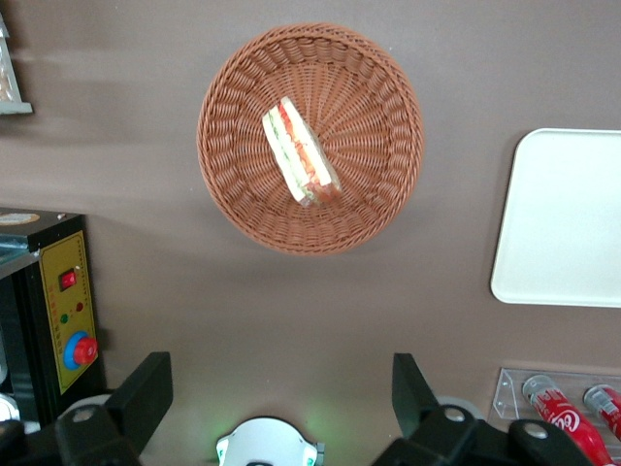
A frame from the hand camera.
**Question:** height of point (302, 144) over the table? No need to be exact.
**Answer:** 0.09 m

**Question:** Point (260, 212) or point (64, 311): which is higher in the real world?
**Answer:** point (64, 311)

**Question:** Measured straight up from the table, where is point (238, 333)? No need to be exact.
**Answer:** 0.00 m

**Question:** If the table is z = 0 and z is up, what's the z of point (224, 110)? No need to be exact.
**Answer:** 0.03 m

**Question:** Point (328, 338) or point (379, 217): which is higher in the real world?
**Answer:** point (379, 217)

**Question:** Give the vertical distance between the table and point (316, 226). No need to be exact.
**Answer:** 0.02 m

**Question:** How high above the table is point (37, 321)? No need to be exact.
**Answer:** 0.13 m

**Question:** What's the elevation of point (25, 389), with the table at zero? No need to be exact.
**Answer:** 0.14 m

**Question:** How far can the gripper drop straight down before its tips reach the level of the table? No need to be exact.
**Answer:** 0.42 m

